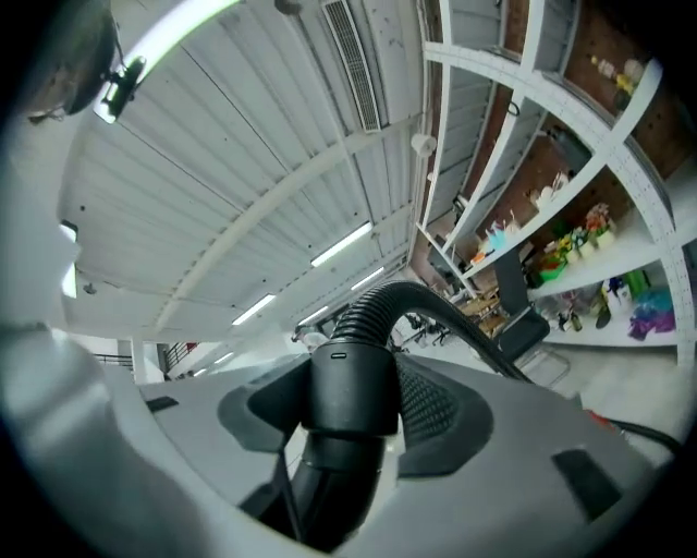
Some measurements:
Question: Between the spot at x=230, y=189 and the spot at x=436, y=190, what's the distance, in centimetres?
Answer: approx 219 centimetres

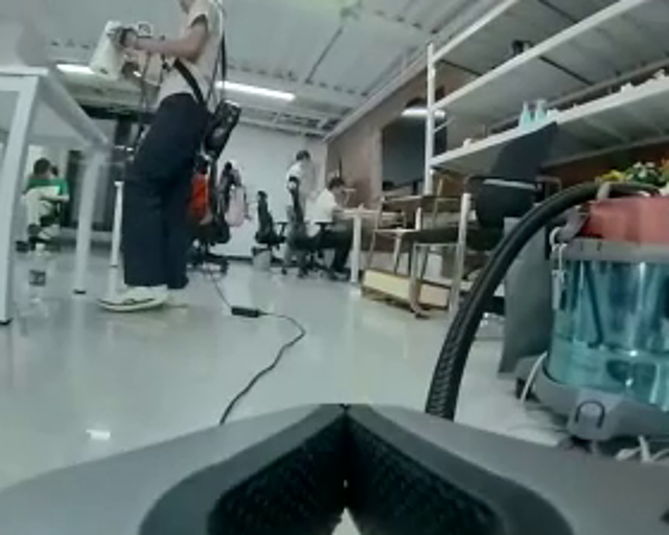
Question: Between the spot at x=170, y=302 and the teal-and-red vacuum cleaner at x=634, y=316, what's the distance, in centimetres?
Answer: approx 177 centimetres

